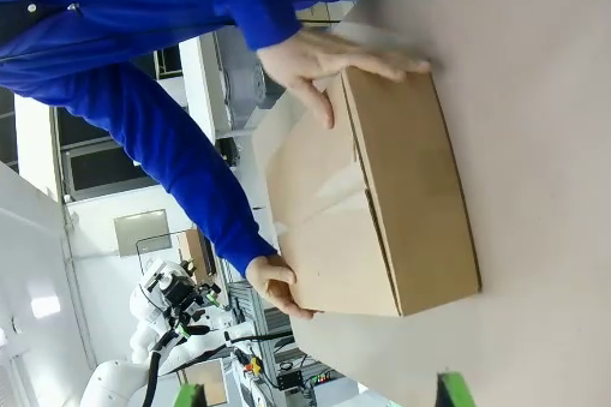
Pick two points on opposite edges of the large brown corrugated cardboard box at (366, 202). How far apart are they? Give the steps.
True size ≈ 23.4 cm
Edges: (339, 77), (392, 315)
Apparent size = √((392 − 339)² + (315 − 77)²) = 244 px
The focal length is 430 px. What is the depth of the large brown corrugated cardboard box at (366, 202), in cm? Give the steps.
Distance from the camera = focal length × true size / apparent size = 430 × 23.4 / 244 = 41.2 cm
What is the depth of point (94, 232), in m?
5.080
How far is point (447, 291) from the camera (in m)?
0.411
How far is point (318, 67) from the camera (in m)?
0.395
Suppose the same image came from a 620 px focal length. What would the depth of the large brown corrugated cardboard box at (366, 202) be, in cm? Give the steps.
Distance from the camera = focal length × true size / apparent size = 620 × 23.4 / 244 = 59.5 cm
